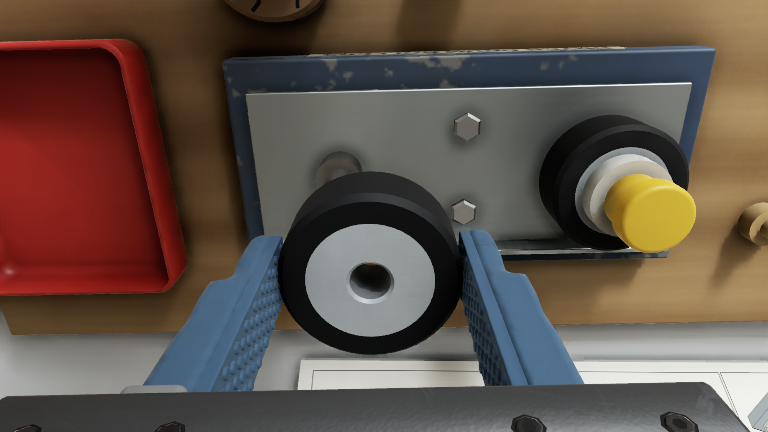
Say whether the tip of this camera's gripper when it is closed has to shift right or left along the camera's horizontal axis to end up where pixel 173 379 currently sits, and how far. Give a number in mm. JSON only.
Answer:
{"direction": "left", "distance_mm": 38}

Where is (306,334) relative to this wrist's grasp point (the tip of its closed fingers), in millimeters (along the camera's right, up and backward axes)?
(-47, -64, -158)

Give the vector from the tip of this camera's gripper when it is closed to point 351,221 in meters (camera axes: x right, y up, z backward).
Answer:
(-0.005, 0.013, 0.023)

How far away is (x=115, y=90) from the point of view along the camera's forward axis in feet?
0.79

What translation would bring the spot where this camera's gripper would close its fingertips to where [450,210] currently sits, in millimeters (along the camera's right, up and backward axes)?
(39, 17, -87)

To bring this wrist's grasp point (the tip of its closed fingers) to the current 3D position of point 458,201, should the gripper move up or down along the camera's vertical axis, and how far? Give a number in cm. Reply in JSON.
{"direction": "up", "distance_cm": 2.2}

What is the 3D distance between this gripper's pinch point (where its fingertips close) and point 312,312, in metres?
0.03

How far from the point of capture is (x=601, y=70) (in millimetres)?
225

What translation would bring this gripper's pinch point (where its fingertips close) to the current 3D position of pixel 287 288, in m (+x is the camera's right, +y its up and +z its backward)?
(-0.026, -0.008, 0.014)

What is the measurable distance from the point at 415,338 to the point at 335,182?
0.06m

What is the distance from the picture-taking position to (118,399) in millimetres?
74

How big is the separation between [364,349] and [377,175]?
57 millimetres

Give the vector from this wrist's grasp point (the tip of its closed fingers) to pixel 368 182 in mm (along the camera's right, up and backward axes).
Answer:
(-1, 25, 16)

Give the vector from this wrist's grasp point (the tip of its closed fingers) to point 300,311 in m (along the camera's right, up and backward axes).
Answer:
(-0.022, -0.016, 0.011)

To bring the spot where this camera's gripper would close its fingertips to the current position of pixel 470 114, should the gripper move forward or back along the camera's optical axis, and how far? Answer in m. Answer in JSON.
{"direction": "forward", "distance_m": 0.064}

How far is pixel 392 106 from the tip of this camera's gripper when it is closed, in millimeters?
94

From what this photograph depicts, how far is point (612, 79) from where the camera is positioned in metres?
0.23

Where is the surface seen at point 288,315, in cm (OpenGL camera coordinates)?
(-5.9, -6.2, -29.8)

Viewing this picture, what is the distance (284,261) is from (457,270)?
5.3cm

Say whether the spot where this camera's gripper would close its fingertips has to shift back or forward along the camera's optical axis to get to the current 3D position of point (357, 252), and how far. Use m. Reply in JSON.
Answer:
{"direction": "back", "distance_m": 0.019}
